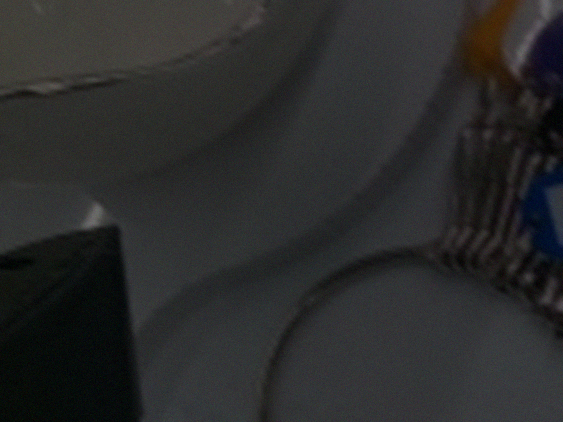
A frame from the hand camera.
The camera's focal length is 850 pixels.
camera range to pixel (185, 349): 242 millimetres
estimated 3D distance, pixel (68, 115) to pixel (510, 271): 107 millimetres
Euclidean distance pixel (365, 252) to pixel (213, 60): 77 millimetres
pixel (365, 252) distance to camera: 229 millimetres
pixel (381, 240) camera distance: 228 millimetres
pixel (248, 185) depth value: 232 millimetres
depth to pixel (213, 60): 174 millimetres
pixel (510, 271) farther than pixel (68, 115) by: 32 millimetres
